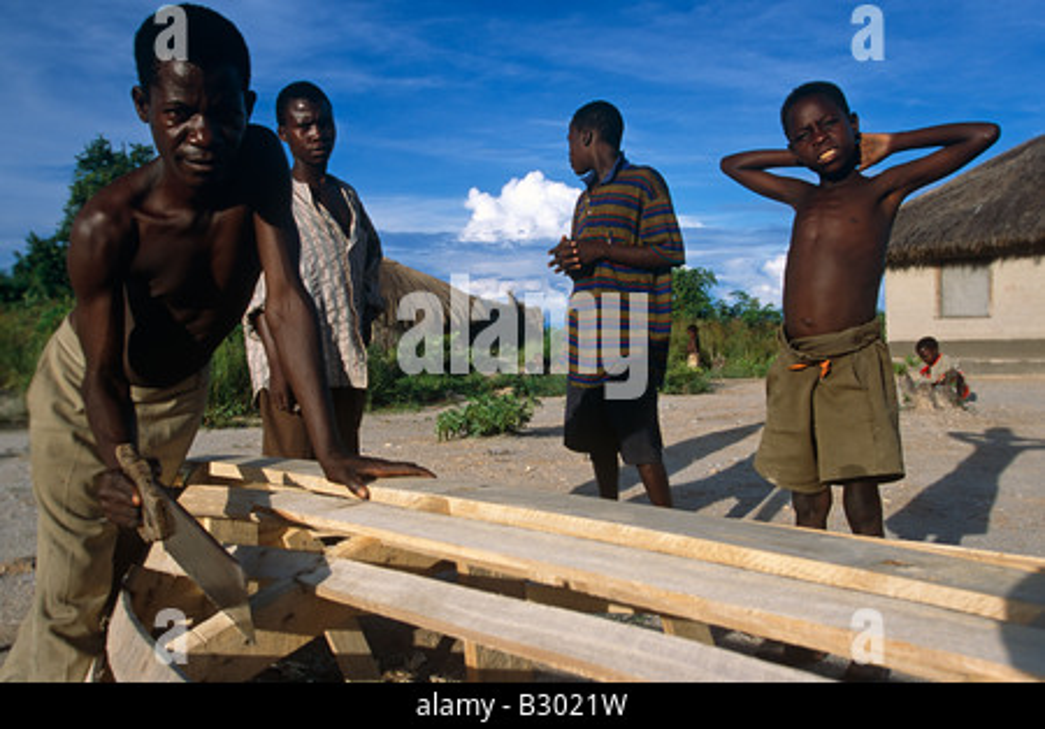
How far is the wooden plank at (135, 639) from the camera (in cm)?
142.7
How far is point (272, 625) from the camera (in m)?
1.623
